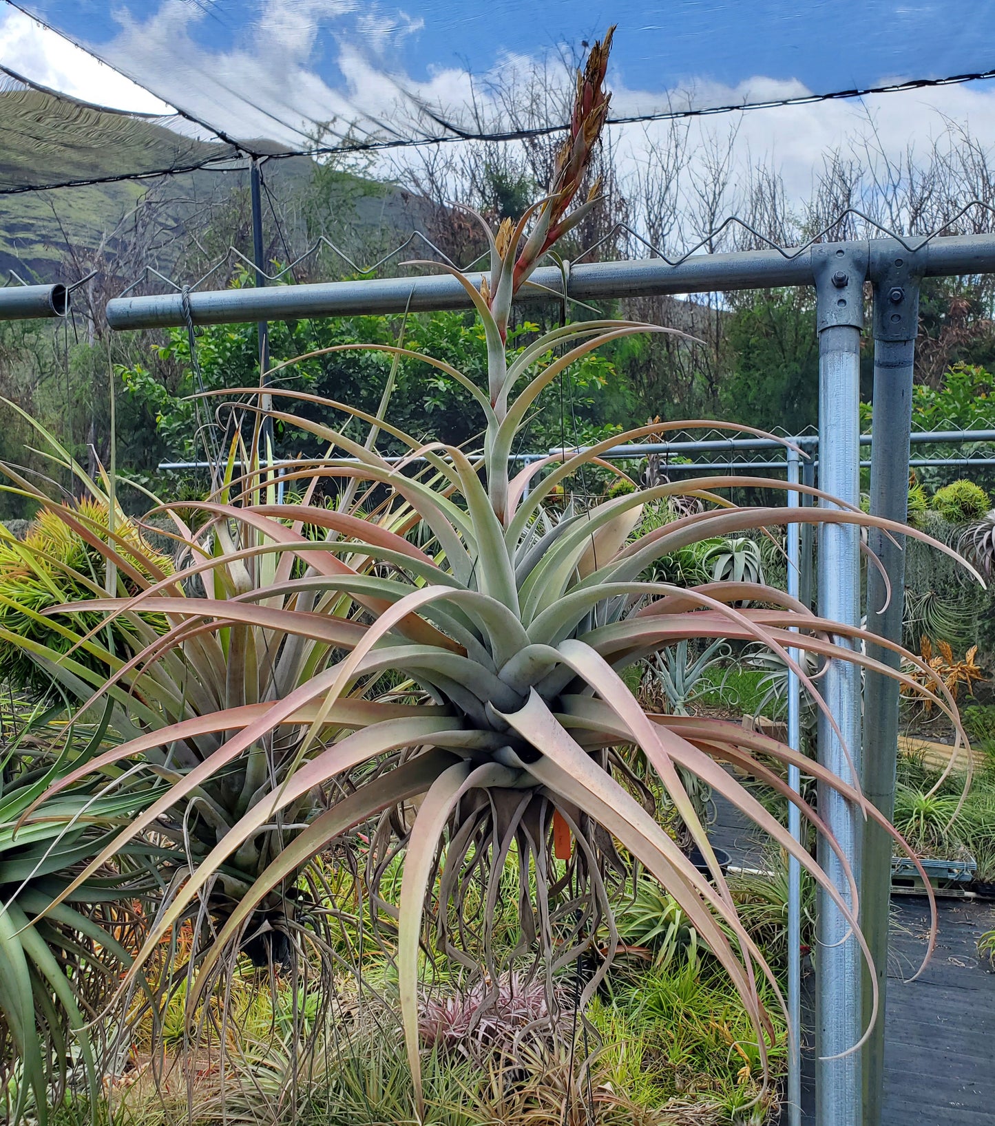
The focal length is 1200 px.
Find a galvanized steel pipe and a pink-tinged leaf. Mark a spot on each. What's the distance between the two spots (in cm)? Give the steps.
Galvanized steel pipe: at (888, 610), depth ≈ 196.4 cm
Pink-tinged leaf: at (639, 844), depth ≈ 143.9 cm
Gap in the image plane ≈ 53.6 cm
Depth gap = 196.4 - 143.9 = 52.5 cm
Distance = √(gap in the image plane² + depth gap²) = √(53.6² + 52.5²) = 75.0 cm
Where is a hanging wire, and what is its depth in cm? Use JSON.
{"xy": [201, 389], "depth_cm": 216.7}
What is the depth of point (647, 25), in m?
2.795
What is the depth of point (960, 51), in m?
2.762
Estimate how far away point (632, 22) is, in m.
2.791
